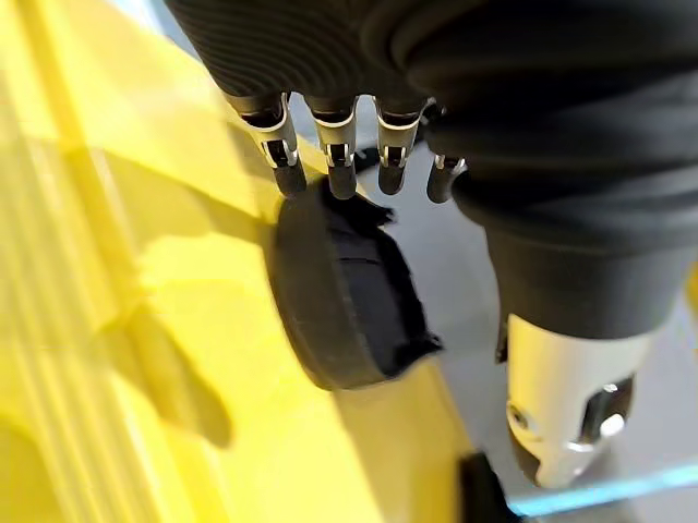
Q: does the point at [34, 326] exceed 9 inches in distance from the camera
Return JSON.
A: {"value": false}
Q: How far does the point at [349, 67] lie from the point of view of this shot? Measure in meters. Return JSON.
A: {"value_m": 0.075}
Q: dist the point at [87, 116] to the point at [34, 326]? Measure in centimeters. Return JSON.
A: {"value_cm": 10.6}
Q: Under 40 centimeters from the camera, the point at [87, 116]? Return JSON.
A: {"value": true}
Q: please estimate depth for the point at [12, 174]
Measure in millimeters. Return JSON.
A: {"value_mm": 134}
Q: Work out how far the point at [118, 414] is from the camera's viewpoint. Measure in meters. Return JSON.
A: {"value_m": 0.124}
